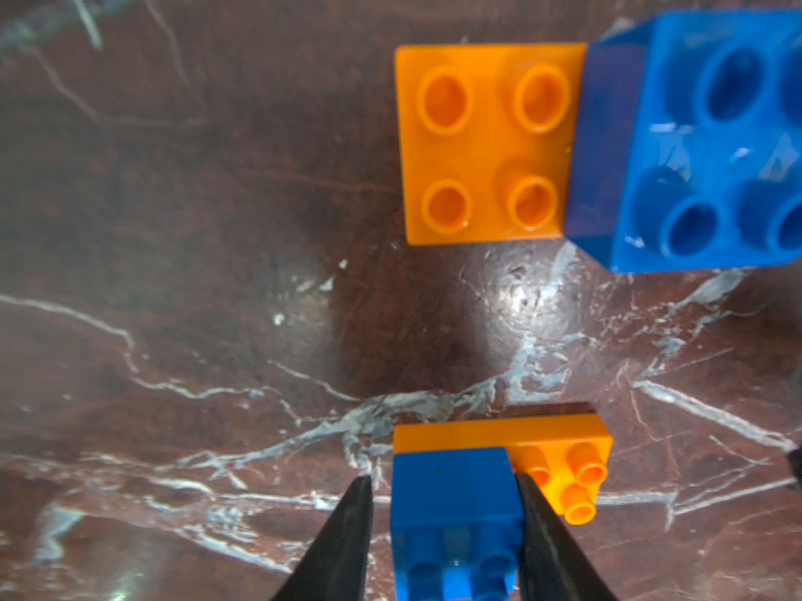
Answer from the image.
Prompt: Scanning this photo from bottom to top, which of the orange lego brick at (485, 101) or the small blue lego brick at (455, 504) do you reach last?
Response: the orange lego brick

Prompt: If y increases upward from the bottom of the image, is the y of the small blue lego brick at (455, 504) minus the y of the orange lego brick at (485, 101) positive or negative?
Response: negative

